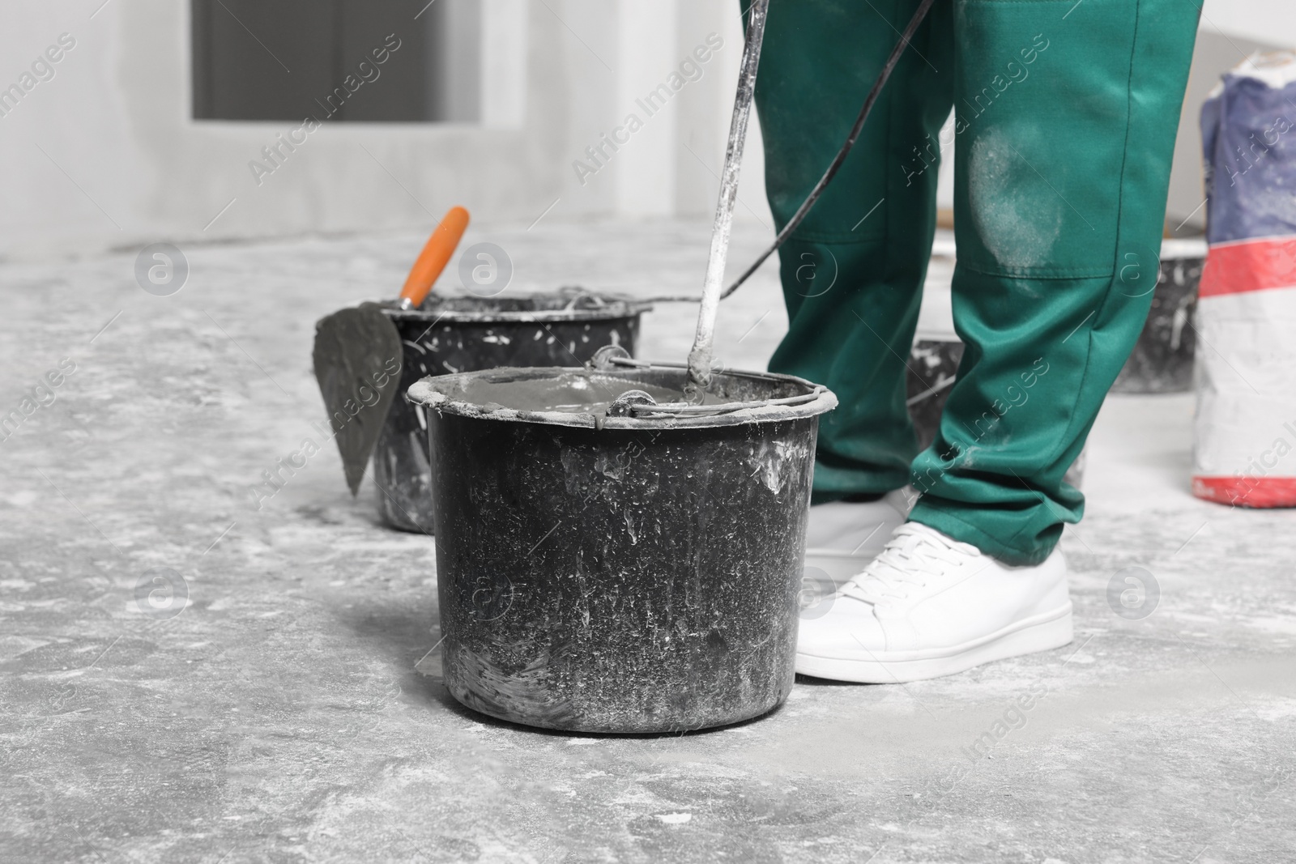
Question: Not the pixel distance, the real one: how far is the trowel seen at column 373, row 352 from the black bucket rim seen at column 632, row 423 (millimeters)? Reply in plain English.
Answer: Taking depth into account, the trowel seen at column 373, row 352 and the black bucket rim seen at column 632, row 423 are 659mm apart.

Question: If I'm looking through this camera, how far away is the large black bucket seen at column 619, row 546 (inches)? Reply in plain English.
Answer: From where the picture was taken, the large black bucket seen at column 619, row 546 is about 64.3in away.

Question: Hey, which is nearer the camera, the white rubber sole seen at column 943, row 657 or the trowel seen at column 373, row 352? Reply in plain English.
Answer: Between the white rubber sole seen at column 943, row 657 and the trowel seen at column 373, row 352, the one that comes first in depth is the white rubber sole.

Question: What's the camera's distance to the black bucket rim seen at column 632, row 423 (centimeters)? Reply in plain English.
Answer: The black bucket rim seen at column 632, row 423 lies at roughly 159.6cm from the camera.

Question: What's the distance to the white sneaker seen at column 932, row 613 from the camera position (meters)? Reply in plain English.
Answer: From the lens, the white sneaker seen at column 932, row 613 is about 1.833m away.

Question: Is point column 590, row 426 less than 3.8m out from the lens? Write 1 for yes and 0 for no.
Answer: 1

